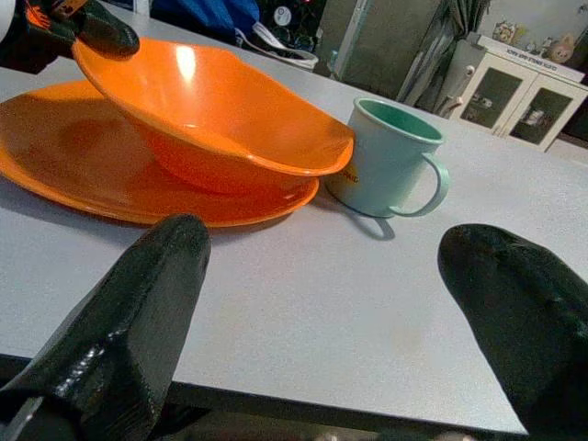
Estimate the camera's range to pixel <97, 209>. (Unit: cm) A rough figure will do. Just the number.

20

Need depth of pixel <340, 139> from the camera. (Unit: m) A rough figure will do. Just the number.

0.29

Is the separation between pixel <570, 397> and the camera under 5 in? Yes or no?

Yes

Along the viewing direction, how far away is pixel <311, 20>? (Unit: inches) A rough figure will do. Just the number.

42

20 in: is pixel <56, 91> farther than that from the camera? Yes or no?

No

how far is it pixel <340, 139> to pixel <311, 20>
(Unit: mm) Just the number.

935

